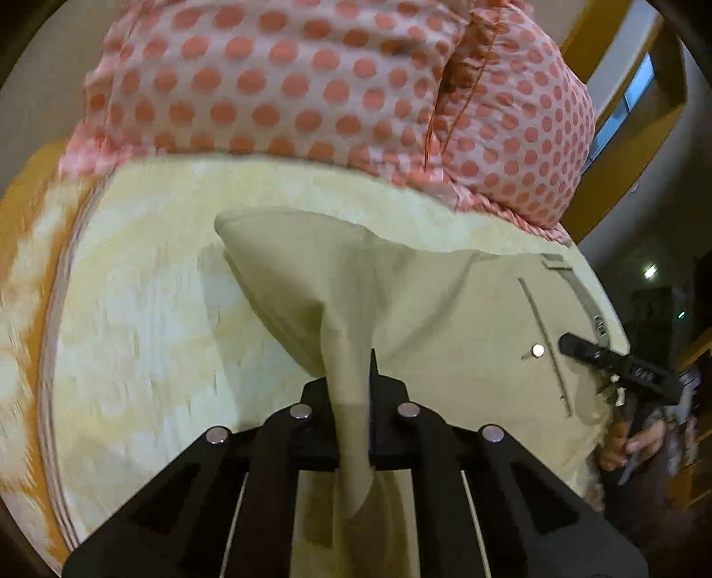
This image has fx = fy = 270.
| true distance the spot at x=277, y=253 to the pale yellow bed sheet at x=147, y=320 (m) | 0.094 |
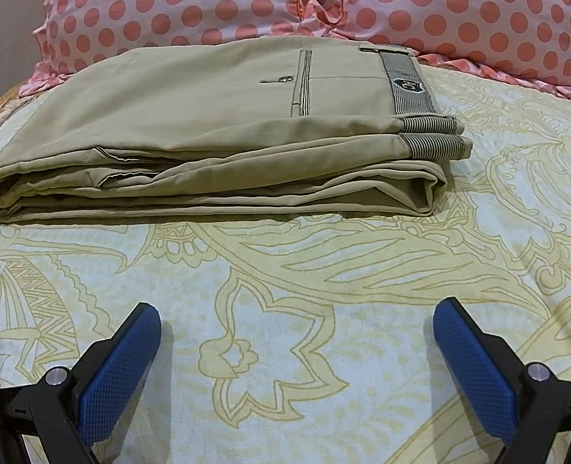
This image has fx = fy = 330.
| true distance the pants at x=213, y=152 to the bed at x=564, y=237 (m) | 0.188 |
